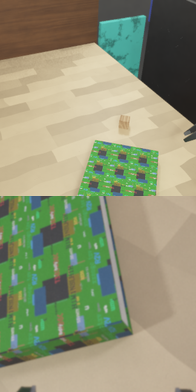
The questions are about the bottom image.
What's the range from the camera to the spot at (21,267)?
Answer: Around 24.6 cm
What's the range from the camera to the spot at (2,374)?
Answer: Around 24.2 cm
What's the range from the camera to the spot at (165,281)?
Answer: Around 22.6 cm
What's the range from the camera to the spot at (111,318)?
Answer: Around 19.9 cm
